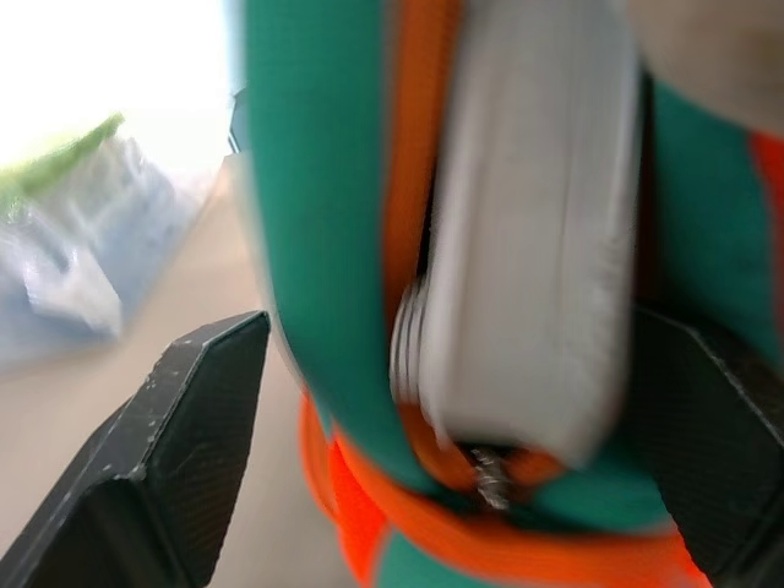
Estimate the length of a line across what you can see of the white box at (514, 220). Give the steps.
Real span ≈ 2.9 cm
Edges: (437, 206), (634, 242)
Span in pixels = √((634 - 437)² + (242 - 206)²) = 200 px
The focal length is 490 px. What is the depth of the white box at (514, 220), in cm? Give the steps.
Distance = focal length · real span / span in pixels = 490 · 2.9 / 200 = 7.1 cm
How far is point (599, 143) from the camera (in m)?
0.068
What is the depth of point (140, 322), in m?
0.339
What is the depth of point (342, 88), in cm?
6.9
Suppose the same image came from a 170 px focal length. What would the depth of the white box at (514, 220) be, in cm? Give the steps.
Distance = focal length · real span / span in pixels = 170 · 2.9 / 200 = 2.5 cm
